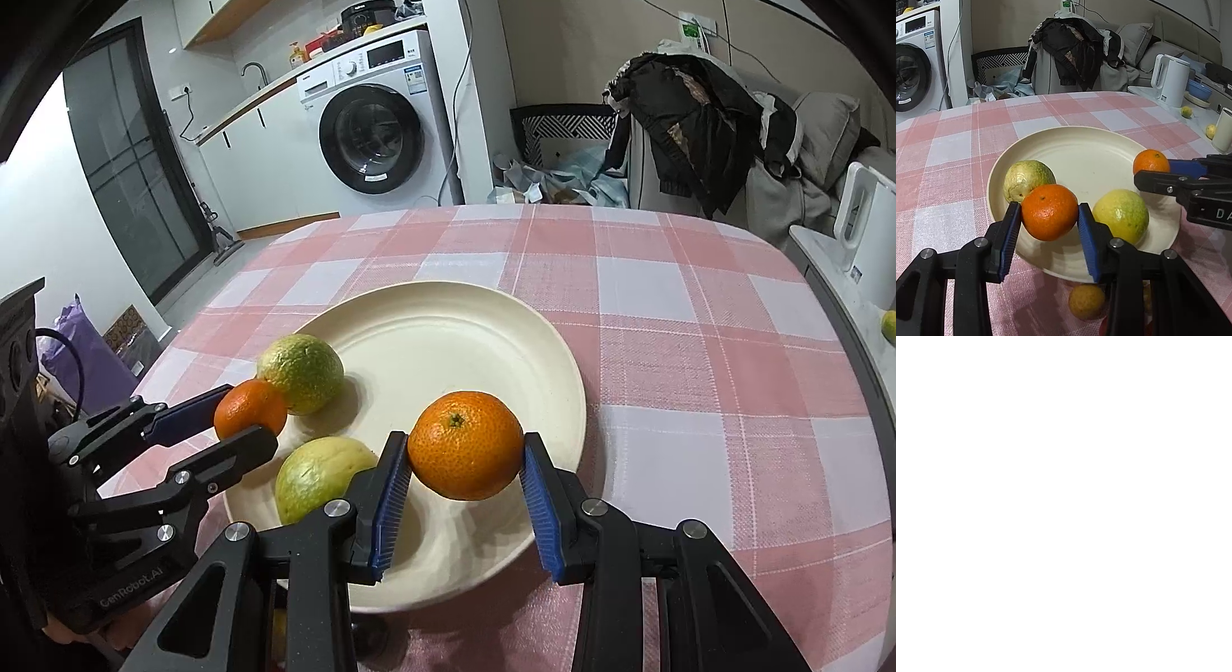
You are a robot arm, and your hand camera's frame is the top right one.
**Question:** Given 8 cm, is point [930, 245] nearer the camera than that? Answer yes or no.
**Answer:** No.

